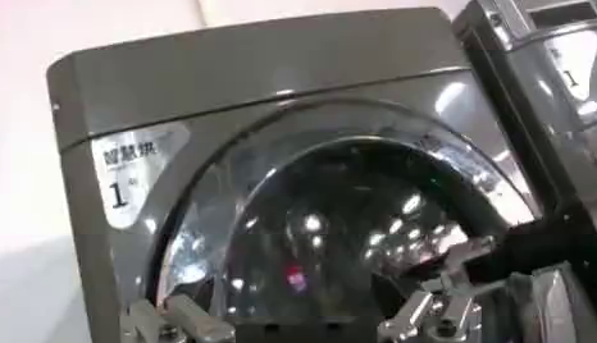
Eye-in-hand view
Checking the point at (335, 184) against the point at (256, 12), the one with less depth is the point at (335, 184).
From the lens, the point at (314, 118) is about 56cm away.
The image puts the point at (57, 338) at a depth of 106cm.
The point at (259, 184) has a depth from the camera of 50cm.
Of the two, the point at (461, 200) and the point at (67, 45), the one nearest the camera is the point at (461, 200).
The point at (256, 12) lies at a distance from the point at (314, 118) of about 121cm.
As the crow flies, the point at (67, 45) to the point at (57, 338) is 92cm.
